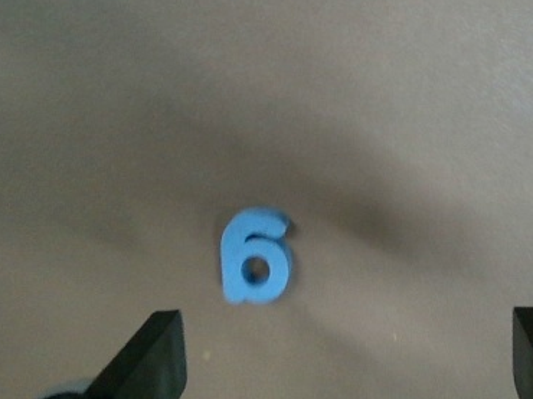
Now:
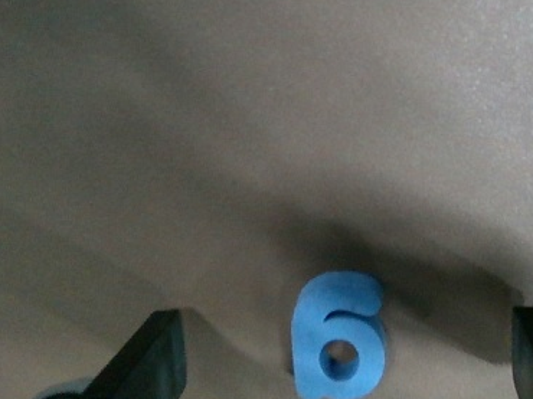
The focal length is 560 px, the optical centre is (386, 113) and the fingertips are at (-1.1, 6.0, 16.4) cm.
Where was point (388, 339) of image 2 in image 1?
[292, 255]
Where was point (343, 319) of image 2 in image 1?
[258, 241]
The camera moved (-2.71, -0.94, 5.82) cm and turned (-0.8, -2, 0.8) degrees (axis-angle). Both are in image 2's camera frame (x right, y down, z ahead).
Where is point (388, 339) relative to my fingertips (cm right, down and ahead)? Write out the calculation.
Match in image 1: (292, 255)
Lens distortion: small
Corrected for the turn = (292, 255) rotated by (0.8, 2, -0.8) degrees = (314, 247)
Shift in y = 247 - 339 = -92 px
Pixels from centre = 247 - 113 = 134 px
Depth = (focal length · move down - pixels from centre · move ahead) / shift = (560 · (-0.94) - 134 · 5.82) / (-92) = (-526.4 - 779.88) / (-92) = -1306.28 / (-92) = 14.2 cm
Right of the camera = (x - centre x) · depth / focal length = (388 - 386) · 14.2 / 560 = 0.1 cm
Down from the camera = (y - centre y) · depth / focal length = (339 - 113) · 14.2 / 560 = 5.7 cm
Offset = (right, down, depth) - fingertips = (0.1, 5.7, 14.2) - (-1.1, 6.0, 16.4) = (1.2, -0.3, -2.2) cm
Between the fingers? yes
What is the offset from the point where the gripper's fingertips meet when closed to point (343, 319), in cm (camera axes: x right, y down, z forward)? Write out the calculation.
Match in image 1: (258, 241)
Lens distortion: small
Corrected for the turn = (258, 241) rotated by (0.8, 2, -0.8) degrees = (280, 234)
Shift in y = 234 - 319 = -85 px
Pixels from centre = 234 - 113 = 121 px
Depth = (focal length · move down - pixels from centre · move ahead) / shift = (560 · (-0.94) - 121 · 5.82) / (-85) = (-526.4 - 704.22) / (-85) = -1230.62 / (-85) = 14.5 cm
Right of the camera = (x - centre x) · depth / focal length = (343 - 386) · 14.5 / 560 = -1.1 cm
Down from the camera = (y - centre y) · depth / focal length = (319 - 113) · 14.5 / 560 = 5.3 cm
Offset = (right, down, depth) - fingertips = (-1.1, 5.3, 14.5) - (-1.1, 6.0, 16.4) = (0.0, -0.7, -1.9) cm
Between the fingers? yes
